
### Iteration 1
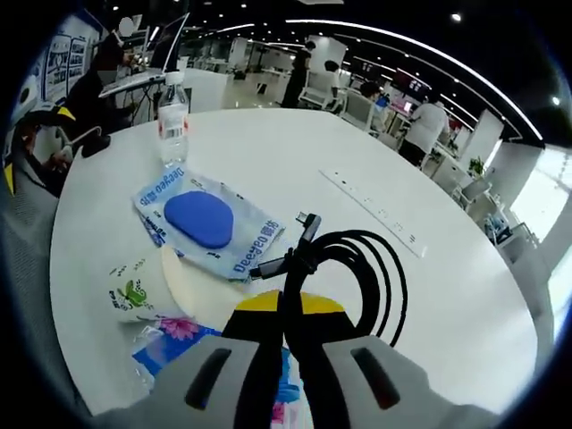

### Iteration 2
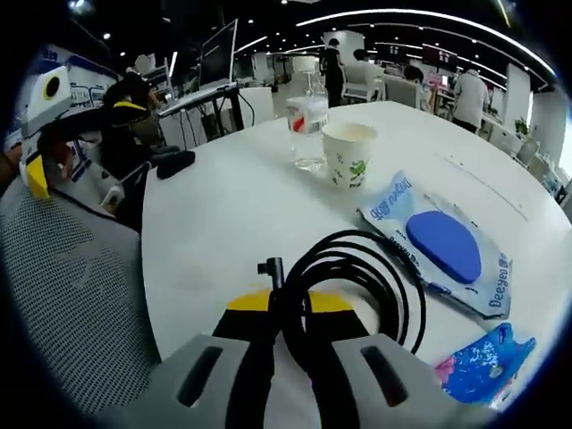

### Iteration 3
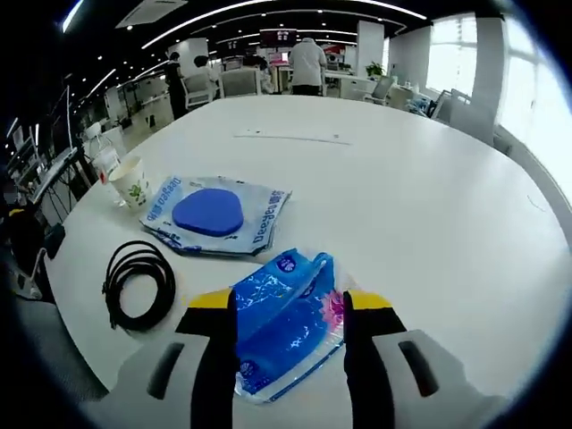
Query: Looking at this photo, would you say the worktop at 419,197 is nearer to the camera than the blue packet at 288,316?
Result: No
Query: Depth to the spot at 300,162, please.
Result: The spot at 300,162 appears at a camera distance of 13.4 in.
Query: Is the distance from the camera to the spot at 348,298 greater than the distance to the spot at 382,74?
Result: No
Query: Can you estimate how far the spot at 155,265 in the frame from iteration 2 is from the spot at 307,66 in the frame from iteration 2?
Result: Going straight from the spot at 307,66 in the frame from iteration 2 to the spot at 155,265 in the frame from iteration 2 covers 12.6 in.
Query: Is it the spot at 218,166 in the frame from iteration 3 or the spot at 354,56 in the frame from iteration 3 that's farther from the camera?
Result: Of the pair the spot at 218,166 in the frame from iteration 3 and the spot at 354,56 in the frame from iteration 3, the one farther out is the spot at 354,56 in the frame from iteration 3.
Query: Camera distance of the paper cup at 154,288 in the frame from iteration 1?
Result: The paper cup at 154,288 in the frame from iteration 1 appears at a camera distance of 4.3 in.
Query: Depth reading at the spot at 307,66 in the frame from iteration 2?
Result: The estimated depth of the spot at 307,66 in the frame from iteration 2 from the camera is 7.9 in.
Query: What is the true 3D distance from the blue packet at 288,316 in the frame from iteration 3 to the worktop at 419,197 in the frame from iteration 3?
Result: The real-world distance between the blue packet at 288,316 in the frame from iteration 3 and the worktop at 419,197 in the frame from iteration 3 is approximately 10.9 in.
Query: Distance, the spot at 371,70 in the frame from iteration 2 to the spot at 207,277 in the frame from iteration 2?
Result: The distance from the spot at 371,70 in the frame from iteration 2 to the spot at 207,277 in the frame from iteration 2 is 122.7 in.
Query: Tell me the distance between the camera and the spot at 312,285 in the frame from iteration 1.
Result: Measured from the camera, the spot at 312,285 in the frame from iteration 1 is 8.5 in away.
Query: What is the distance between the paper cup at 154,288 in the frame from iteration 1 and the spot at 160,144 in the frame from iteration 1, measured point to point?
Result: In the real scene, the paper cup at 154,288 in the frame from iteration 1 and the spot at 160,144 in the frame from iteration 1 are separated by 10.6 in, point to point.
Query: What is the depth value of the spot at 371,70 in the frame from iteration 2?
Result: The spot at 371,70 in the frame from iteration 2 lies at roughly 79.9 in from the camera.
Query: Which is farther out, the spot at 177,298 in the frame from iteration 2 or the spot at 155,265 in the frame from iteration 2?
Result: Between the spot at 177,298 in the frame from iteration 2 and the spot at 155,265 in the frame from iteration 2, the one lying at greater depth is the spot at 155,265 in the frame from iteration 2.
